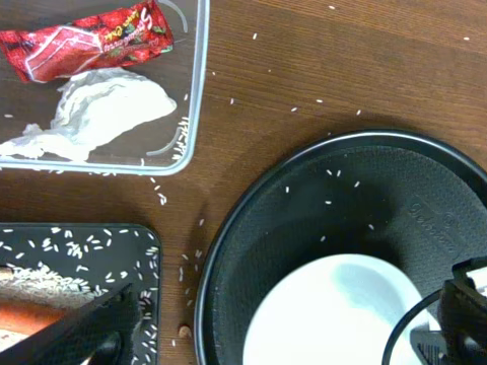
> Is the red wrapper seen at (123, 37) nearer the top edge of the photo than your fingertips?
Yes.
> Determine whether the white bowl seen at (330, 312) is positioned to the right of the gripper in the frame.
Yes.
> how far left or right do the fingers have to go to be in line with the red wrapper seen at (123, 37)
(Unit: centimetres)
14.8 cm left.
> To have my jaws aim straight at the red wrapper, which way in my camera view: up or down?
Up.
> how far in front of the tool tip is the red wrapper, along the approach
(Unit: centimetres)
About 24.1 cm.
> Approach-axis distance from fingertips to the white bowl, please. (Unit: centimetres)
About 16.9 cm.
